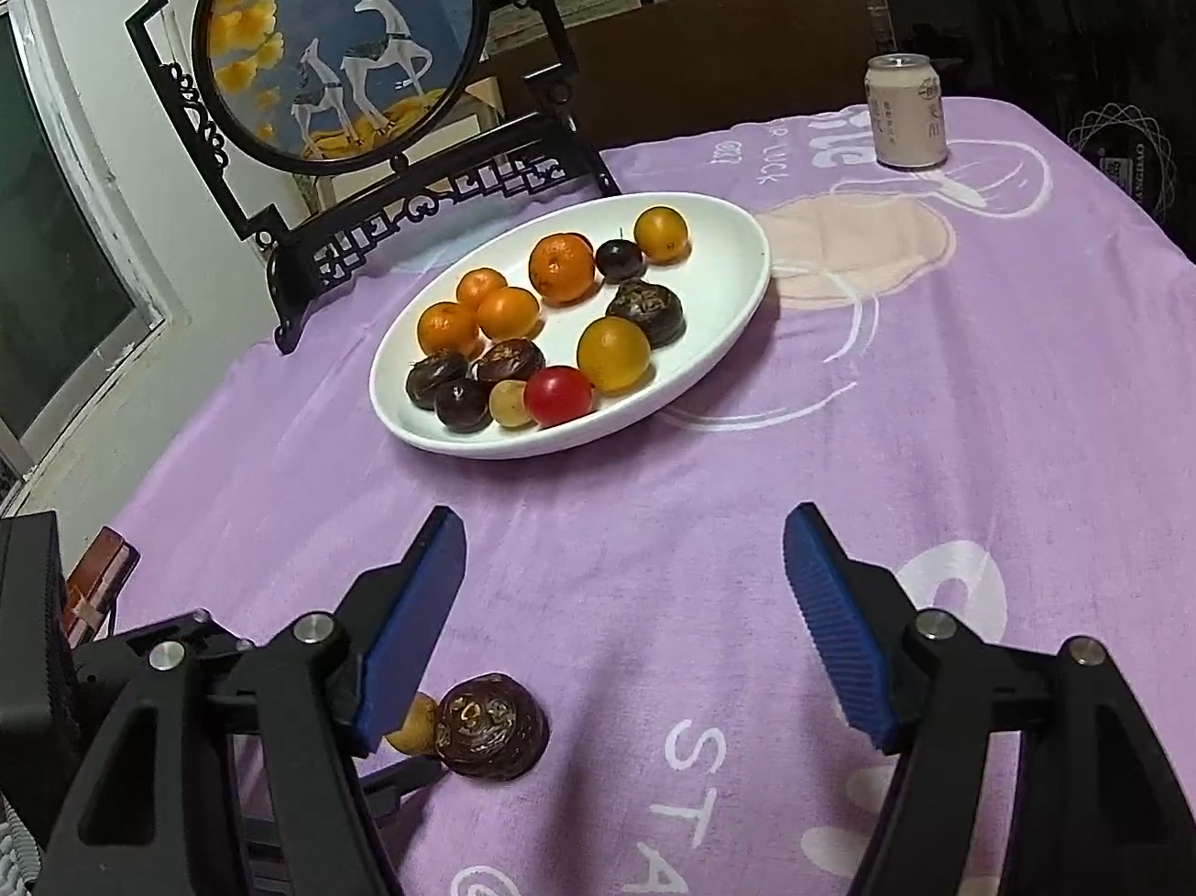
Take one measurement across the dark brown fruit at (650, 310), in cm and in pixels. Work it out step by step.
True size ≈ 4.2 cm
Edges: (619, 287), (681, 332)
Size in the image = √((681 - 619)² + (332 - 287)²) = 77 px
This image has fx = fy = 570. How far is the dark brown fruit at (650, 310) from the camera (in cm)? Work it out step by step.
Distance from the camera = focal length · true size / size in the image = 570 · 4.2 / 77 = 31.1 cm
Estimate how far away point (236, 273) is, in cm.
122.7
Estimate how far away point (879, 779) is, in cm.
12.1
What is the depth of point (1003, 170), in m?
0.354
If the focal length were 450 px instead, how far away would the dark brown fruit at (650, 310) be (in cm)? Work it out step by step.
Distance from the camera = focal length · true size / size in the image = 450 · 4.2 / 77 = 24.5 cm
